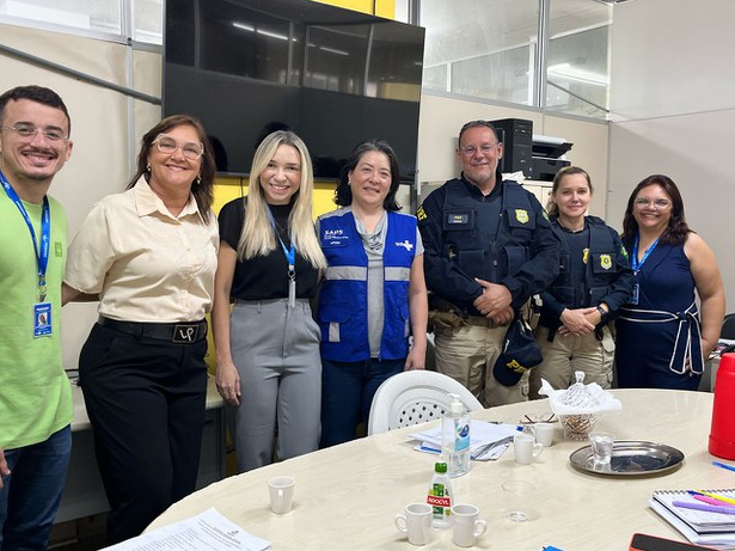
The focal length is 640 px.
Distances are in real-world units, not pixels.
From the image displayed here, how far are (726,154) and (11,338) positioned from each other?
5028mm

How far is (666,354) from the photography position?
3087 millimetres

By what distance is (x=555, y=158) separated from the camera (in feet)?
15.0

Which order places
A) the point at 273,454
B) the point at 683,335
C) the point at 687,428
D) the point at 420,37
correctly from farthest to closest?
the point at 420,37, the point at 683,335, the point at 273,454, the point at 687,428

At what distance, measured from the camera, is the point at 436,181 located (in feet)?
13.9

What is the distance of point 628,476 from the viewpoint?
165 cm

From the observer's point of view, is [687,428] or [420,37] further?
[420,37]

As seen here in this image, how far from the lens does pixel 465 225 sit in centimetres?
292

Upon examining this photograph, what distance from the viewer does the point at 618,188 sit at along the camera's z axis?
18.2 ft

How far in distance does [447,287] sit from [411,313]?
0.74 ft

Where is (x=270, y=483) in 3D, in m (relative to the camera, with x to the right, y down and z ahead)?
(-0.22, 0.47, 1.43)

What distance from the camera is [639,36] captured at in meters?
5.40

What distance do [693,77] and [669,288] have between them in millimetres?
2793

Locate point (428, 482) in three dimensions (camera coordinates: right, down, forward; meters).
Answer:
(0.15, 0.53, 1.62)

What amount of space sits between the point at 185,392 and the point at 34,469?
1.57 ft

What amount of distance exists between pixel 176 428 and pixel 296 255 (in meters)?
0.75

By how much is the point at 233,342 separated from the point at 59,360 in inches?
26.6

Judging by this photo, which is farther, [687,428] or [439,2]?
[439,2]

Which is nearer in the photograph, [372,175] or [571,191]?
[372,175]

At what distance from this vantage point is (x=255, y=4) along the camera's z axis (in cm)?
307

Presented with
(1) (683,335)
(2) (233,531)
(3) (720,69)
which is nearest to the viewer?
(2) (233,531)

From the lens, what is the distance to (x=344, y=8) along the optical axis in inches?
135

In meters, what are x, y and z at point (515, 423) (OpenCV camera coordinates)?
(0.48, 0.48, 2.08)
